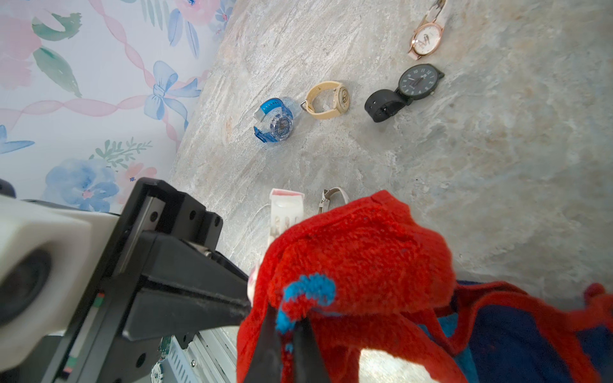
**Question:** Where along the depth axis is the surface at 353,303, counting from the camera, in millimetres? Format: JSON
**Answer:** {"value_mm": 72}

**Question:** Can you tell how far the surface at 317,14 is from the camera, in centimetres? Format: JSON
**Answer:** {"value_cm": 38.9}

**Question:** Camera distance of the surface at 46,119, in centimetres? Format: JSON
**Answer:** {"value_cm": 45.6}

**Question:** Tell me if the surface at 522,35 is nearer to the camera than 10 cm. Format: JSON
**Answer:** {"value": false}

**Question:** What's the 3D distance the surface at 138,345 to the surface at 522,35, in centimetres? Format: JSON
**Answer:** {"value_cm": 38.2}

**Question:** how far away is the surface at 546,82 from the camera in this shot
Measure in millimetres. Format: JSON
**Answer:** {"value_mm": 189}

